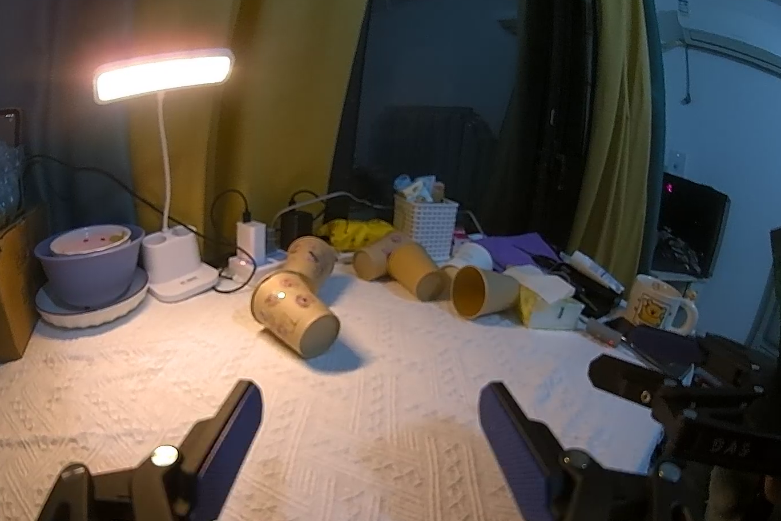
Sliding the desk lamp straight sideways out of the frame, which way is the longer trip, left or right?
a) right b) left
a
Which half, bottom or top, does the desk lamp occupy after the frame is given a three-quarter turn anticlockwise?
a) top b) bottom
a
